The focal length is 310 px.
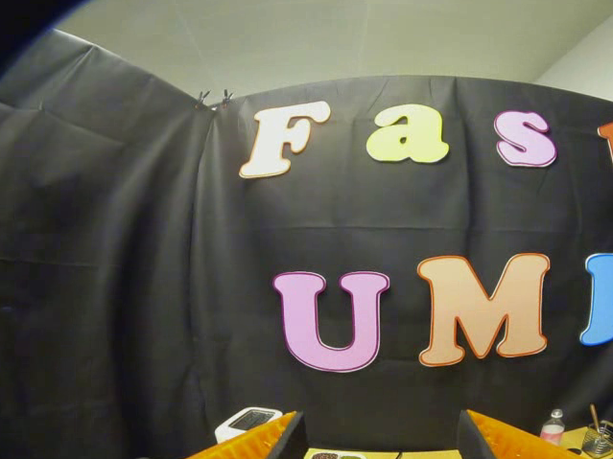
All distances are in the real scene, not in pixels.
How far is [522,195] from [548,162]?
0.164 metres

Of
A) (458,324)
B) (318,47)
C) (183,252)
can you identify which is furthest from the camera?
(318,47)

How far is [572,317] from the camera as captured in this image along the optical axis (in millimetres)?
543

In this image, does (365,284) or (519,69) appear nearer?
(365,284)

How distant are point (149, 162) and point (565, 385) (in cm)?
146.8

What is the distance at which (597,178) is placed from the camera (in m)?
0.577

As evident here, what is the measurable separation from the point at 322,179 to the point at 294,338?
0.498 metres

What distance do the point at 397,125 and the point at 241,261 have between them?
0.631 m

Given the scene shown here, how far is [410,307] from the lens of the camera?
690mm

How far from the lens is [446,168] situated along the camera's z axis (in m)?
0.740

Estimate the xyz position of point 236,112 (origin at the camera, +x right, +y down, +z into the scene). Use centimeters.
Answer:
(-28.9, -50.8, 108.3)

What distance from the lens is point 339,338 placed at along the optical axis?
0.732 m

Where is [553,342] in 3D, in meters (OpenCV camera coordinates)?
(0.626, 0.318, 0.547)

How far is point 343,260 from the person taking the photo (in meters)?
0.771

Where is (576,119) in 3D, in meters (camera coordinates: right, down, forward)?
(0.796, -0.460, 0.634)

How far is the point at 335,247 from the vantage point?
787 millimetres

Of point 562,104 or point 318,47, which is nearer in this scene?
point 562,104

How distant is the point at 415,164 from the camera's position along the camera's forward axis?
77.4 cm

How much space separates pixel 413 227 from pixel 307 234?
28.0cm

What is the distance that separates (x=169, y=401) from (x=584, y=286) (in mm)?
1255

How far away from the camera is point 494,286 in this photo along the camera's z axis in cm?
63.1

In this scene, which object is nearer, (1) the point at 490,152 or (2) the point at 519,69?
(1) the point at 490,152

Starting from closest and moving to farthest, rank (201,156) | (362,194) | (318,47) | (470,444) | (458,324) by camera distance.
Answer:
1. (470,444)
2. (458,324)
3. (362,194)
4. (201,156)
5. (318,47)
